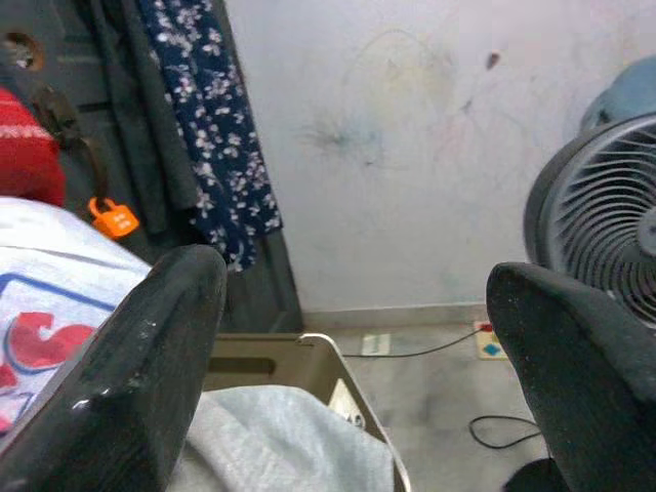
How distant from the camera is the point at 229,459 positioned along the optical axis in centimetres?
21.7

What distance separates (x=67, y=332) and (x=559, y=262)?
49.8 cm

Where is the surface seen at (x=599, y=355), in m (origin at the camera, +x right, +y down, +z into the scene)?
(0.041, 0.017, 0.064)

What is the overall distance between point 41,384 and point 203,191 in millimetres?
649

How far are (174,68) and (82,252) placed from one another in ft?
2.007

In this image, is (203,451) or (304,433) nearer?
(203,451)

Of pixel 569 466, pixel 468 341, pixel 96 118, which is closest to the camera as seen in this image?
pixel 569 466

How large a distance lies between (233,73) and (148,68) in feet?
1.055

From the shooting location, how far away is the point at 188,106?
2.715ft

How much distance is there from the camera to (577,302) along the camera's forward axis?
73mm

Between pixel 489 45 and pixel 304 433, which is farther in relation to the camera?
pixel 489 45

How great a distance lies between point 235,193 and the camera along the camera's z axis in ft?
3.477

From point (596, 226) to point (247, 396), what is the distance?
0.437m

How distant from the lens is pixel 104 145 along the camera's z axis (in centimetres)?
72.9

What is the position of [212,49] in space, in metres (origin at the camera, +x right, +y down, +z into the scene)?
(-0.279, -0.467, 0.989)

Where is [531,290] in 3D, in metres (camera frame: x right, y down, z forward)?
(0.041, 0.009, 0.084)

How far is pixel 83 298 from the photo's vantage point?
28.0 centimetres

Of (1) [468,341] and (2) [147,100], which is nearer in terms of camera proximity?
(2) [147,100]

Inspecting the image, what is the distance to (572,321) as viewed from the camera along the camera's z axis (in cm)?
7.1

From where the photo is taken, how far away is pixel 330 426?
26.5 centimetres

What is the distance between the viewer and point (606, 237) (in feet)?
1.597

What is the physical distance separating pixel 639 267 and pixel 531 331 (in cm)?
51.7

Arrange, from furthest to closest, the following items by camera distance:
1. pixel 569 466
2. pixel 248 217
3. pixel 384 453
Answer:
pixel 248 217
pixel 384 453
pixel 569 466
